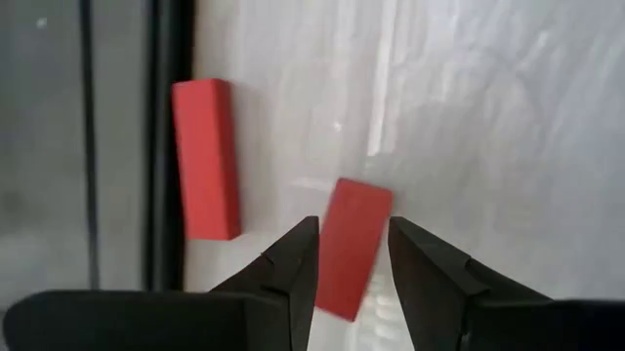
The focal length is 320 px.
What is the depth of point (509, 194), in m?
0.141
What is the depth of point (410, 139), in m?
0.152
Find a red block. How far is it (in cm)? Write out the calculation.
Pixel: (202, 113)
Edges: (200, 80), (214, 239)
Apparent size = √((214 − 200)² + (239 − 80)²) = 160 px
True size ≈ 8.7 cm
Distance from the camera = focal length × true size / apparent size = 320 × 8.7 / 160 = 17.4 cm
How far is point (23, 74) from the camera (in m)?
0.236
